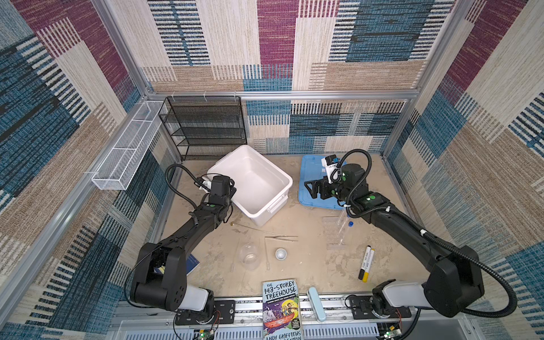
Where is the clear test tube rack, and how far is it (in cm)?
(336, 237), 90.9 cm
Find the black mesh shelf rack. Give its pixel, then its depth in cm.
(193, 123), 110.6 cm
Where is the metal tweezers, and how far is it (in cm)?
(283, 237), 91.8 cm
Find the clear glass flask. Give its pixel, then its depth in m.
(250, 255), 0.885 m
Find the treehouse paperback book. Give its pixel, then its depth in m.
(280, 293), 0.757 m
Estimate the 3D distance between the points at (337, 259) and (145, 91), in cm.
106.9
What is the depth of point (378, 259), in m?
0.86
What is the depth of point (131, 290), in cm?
43.3
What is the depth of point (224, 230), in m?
0.95
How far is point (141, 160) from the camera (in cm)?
75.3
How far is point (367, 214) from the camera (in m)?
0.58
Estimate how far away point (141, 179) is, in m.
0.92
